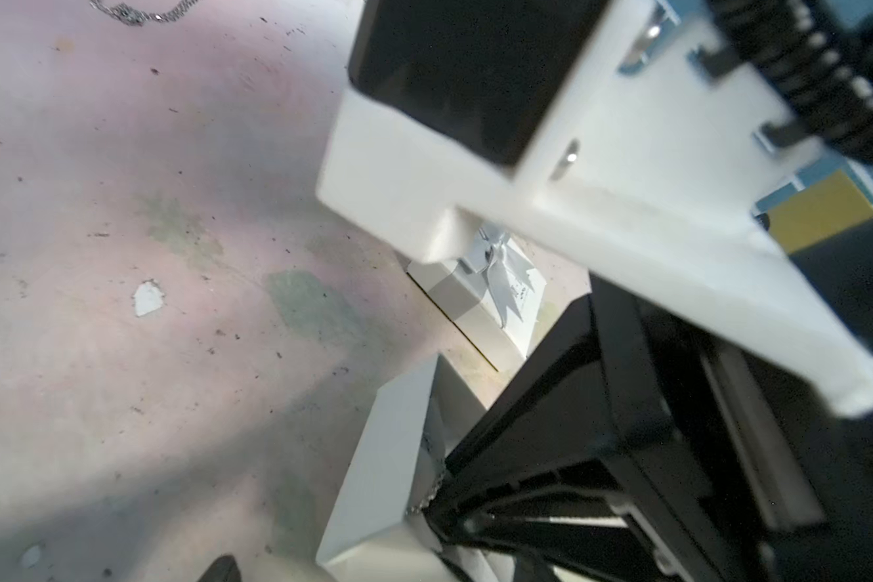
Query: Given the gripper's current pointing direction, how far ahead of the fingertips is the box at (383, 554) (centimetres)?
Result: 1.5
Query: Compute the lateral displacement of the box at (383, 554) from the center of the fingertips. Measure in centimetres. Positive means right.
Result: 0.2
